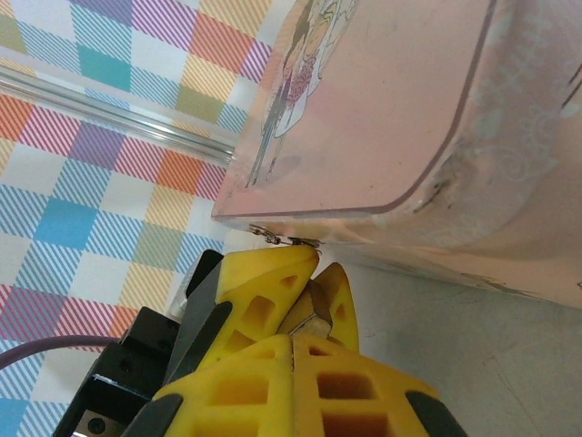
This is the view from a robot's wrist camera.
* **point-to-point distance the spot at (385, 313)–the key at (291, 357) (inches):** 6
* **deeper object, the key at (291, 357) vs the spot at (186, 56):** spot at (186, 56)
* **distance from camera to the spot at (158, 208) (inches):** 30
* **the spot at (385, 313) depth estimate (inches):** 8
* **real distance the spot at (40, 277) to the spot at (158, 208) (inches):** 10
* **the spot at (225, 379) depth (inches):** 3
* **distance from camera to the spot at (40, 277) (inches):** 25
